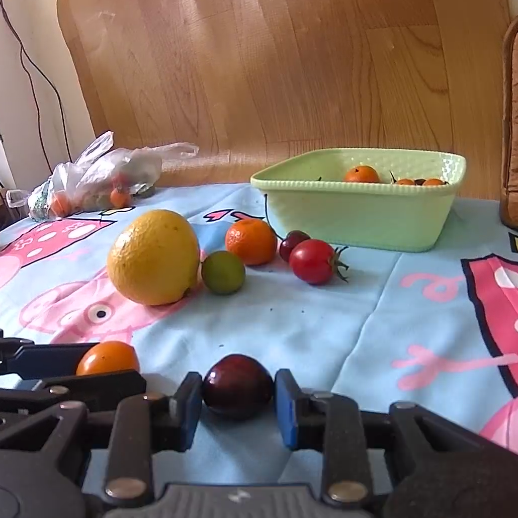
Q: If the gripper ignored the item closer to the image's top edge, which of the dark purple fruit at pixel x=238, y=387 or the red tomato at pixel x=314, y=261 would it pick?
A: the dark purple fruit
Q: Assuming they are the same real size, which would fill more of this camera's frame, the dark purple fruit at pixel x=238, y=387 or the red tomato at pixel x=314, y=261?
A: the dark purple fruit
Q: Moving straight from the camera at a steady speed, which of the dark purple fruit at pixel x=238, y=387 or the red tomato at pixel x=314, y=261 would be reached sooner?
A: the dark purple fruit
